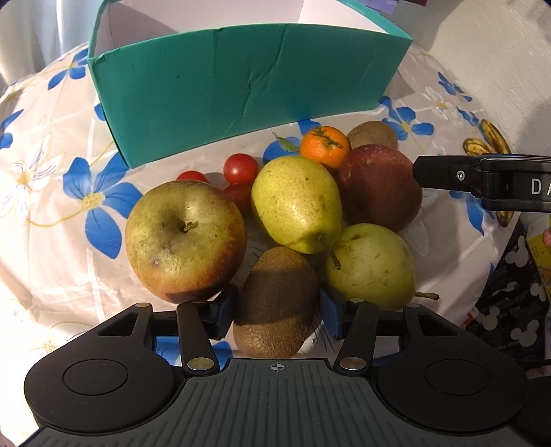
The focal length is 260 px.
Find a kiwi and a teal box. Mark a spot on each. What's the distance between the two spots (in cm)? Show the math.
Kiwi: at (278, 297), depth: about 12.2 cm
Teal box: at (184, 75), depth: about 13.6 cm
Offset in the image plane: about 14.3 cm
Depth offset = 13.6 - 12.2 = 1.4 cm
Total distance = sqrt(offset in the image plane^2 + depth offset^2) = sqrt(14.3^2 + 1.4^2) = 14.4 cm
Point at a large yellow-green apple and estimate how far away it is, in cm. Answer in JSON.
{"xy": [186, 235], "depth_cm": 12.3}
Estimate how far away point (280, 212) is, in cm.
13.9
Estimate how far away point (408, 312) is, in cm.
8.5
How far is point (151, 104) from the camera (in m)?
0.143
